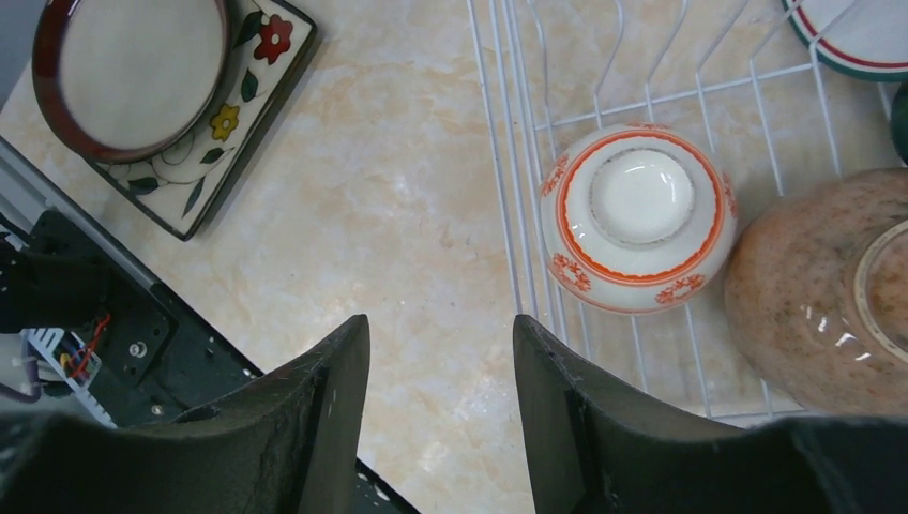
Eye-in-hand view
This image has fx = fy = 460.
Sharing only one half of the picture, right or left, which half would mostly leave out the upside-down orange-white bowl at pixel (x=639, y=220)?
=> left
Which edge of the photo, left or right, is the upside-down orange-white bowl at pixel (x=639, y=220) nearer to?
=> right
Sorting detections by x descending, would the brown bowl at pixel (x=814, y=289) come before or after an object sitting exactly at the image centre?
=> before
